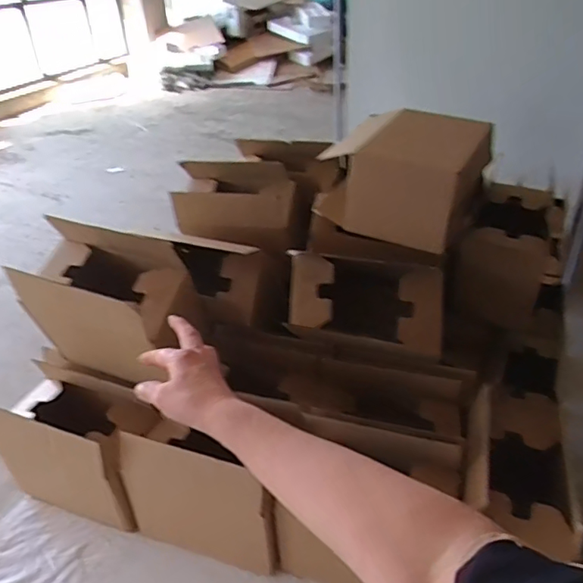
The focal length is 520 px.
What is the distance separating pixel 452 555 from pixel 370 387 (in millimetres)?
530

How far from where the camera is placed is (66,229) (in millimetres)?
800

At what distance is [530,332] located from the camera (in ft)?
3.186

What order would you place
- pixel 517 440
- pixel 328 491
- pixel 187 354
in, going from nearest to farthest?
pixel 328 491
pixel 187 354
pixel 517 440

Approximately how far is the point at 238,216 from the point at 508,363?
53.8 centimetres

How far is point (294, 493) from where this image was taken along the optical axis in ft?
1.330

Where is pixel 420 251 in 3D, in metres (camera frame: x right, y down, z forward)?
(0.199, -0.061, 0.803)

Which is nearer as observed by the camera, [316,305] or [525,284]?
[316,305]

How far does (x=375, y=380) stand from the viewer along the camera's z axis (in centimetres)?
84.2

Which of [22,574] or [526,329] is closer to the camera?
[22,574]

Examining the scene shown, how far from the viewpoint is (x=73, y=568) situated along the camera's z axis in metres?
0.802

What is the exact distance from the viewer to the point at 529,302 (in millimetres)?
938

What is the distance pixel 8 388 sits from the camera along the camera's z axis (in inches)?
87.06

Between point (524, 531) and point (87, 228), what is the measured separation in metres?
0.737

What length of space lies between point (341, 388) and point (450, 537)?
0.566 m

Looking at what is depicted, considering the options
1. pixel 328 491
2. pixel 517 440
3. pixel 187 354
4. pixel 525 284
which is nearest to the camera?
pixel 328 491

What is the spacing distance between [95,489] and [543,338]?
2.665ft

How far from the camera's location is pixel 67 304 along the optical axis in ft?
2.327

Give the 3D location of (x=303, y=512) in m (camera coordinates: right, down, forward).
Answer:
(0.010, 0.170, 0.401)

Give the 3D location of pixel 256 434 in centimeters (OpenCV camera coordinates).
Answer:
(-3.0, 12.1, 44.0)

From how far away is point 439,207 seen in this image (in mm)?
770

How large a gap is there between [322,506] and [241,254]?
519 mm

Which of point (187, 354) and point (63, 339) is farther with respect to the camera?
point (63, 339)
